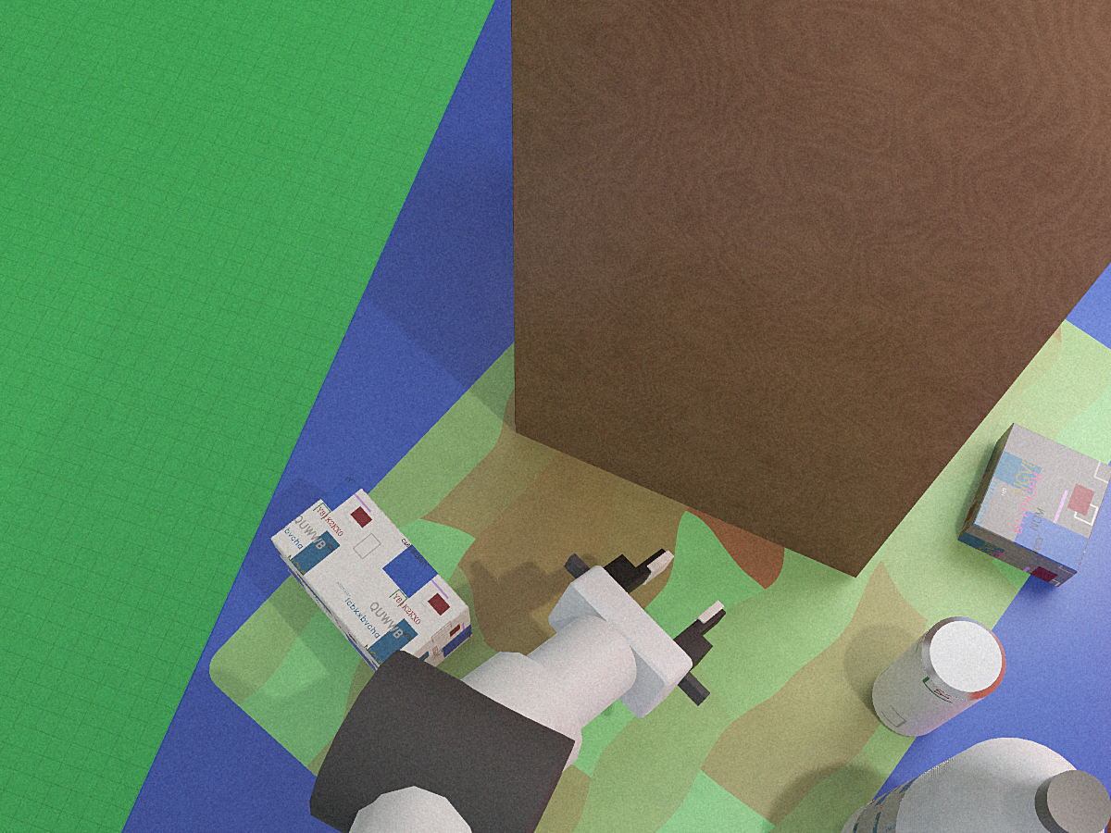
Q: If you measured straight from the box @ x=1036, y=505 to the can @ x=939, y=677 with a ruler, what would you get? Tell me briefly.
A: Looks like 0.214 metres.
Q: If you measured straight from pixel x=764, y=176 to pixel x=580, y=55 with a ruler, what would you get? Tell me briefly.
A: Looks like 0.102 metres.
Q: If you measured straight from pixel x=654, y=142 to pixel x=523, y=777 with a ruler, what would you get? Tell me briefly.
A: Looks like 0.319 metres.
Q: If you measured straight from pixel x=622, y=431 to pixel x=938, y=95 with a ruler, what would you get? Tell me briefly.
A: Looks like 0.445 metres.
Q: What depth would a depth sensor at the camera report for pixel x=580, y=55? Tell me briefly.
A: Estimated at 0.582 metres.
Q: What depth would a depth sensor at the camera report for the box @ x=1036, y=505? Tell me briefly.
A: Around 0.953 metres.
